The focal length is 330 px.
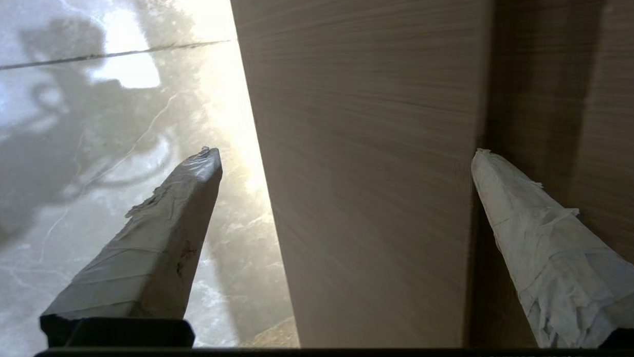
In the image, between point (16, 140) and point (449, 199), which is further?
point (16, 140)

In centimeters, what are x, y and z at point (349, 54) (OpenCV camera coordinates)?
(1.5, -5.8, 15.4)

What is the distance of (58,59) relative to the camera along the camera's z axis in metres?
0.387

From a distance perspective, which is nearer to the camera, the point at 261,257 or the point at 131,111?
the point at 131,111

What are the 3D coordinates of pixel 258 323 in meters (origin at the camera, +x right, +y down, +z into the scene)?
(-0.115, 0.286, 0.652)

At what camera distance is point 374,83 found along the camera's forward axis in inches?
5.73

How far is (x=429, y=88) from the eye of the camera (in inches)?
4.85

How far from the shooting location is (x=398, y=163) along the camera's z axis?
0.147m

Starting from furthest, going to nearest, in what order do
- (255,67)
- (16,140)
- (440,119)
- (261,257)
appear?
1. (261,257)
2. (16,140)
3. (255,67)
4. (440,119)

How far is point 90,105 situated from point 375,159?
406 millimetres

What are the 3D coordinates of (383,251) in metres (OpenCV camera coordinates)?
(0.036, 0.039, 0.178)

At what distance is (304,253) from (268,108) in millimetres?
129

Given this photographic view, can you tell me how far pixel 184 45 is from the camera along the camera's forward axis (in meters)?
0.442

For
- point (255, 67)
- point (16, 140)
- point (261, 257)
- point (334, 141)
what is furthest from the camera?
point (261, 257)

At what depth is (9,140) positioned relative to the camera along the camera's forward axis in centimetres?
38.6

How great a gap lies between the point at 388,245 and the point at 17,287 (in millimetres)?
522

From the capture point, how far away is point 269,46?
0.233 meters

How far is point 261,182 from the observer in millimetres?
548

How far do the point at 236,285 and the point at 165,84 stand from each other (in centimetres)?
35.9

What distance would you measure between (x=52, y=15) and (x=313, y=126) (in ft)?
1.217

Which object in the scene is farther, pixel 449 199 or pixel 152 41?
pixel 152 41

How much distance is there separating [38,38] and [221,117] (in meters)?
0.217

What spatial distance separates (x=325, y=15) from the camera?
0.162 metres
